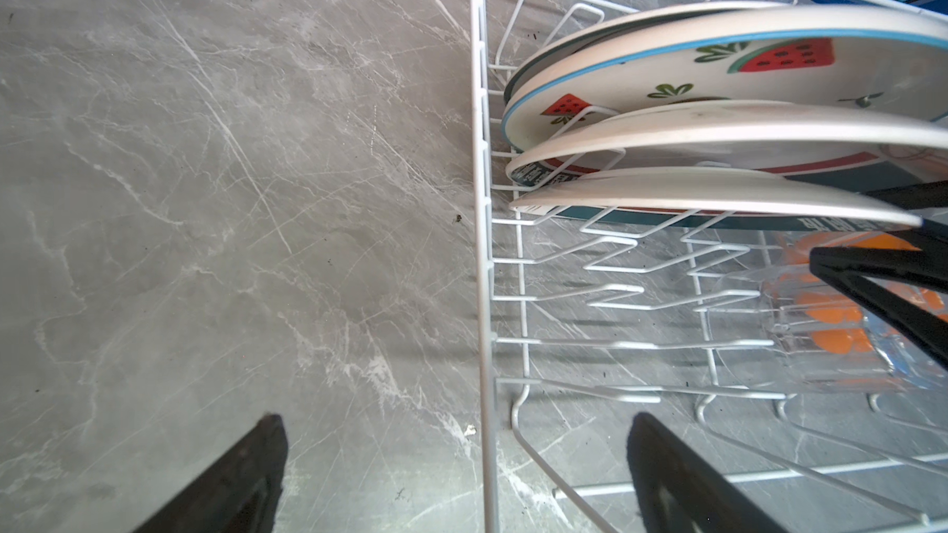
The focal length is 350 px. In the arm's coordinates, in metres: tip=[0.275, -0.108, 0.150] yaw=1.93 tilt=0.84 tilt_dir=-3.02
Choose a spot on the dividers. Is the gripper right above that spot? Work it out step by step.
Dividers: at (622, 270)
Where the gripper would land: (400, 398)
Offset right in the image ≈ 0.175 m
Offset up in the image ≈ 0.086 m
Image right, in the arm's axes = (cos(yaw), sin(yaw)) = (cos(1.93), sin(1.93)) = (-0.352, 0.936)
Image up, in the arm's axes = (-sin(yaw), cos(yaw)) = (-0.936, -0.352)
Move = offset right * image right + offset up * image up = 0.175 * (-0.352, 0.936) + 0.086 * (-0.936, -0.352) = (-0.142, 0.134) m
Target = tip + move = (0.275, -0.108) + (-0.142, 0.134) = (0.133, 0.026) m
Distance to move = sqrt((-0.142)^2 + 0.134^2) = 0.195 m
Lined up (within 0.02 m)? 0.195 >= 0.02, so no
